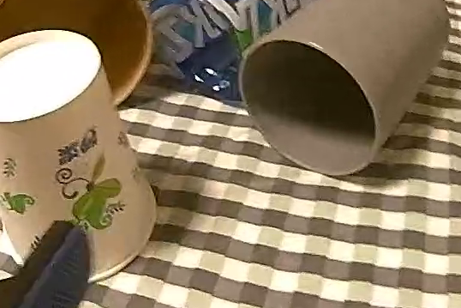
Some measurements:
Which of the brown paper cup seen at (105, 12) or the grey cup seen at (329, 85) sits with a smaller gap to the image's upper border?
The brown paper cup
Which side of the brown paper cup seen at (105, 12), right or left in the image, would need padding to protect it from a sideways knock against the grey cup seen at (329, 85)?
Right
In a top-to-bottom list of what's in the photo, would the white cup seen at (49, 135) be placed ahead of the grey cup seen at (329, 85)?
No
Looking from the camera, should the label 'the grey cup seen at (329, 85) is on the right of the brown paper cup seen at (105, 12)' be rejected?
No
